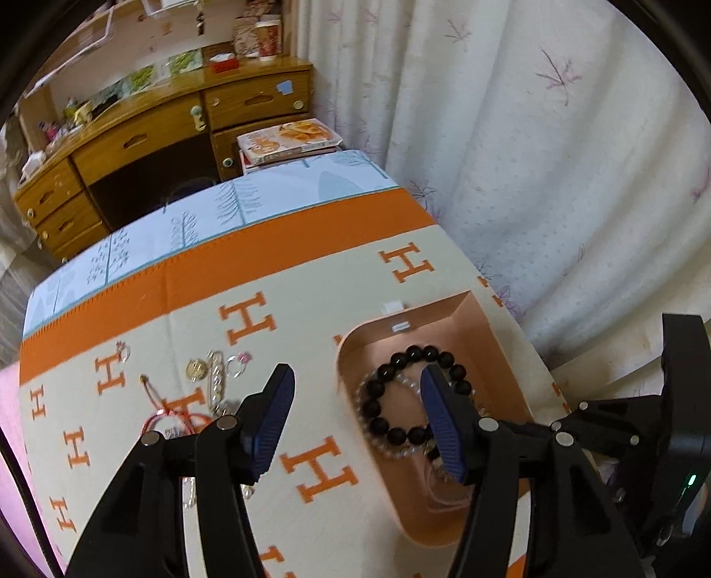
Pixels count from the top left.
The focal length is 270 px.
Operator: Say the depth of the surface at (396,220). No need to be exact.
Robot: ~13 inches.
Operator: How much farther from the viewer is the surface at (427,74) than the surface at (368,423)? No need to be exact.
Robot: ~5 inches.
Operator: please estimate depth for the surface at (521,367)
No need to be exact.
Robot: ~9 inches.
Operator: I need to know if the surface at (470,326) is closer than 13 inches to the camera.
Robot: Yes.
Operator: Depth reading at the surface at (460,511)? No need to be exact.
Robot: ~6 inches.
Operator: Need depth of the surface at (552,410) from the camera. No need to be exact.
Robot: ~9 inches.
Operator: Can you estimate how far the surface at (427,74) is from the surface at (470,326)? No need to be exact.
Robot: ~16 inches.
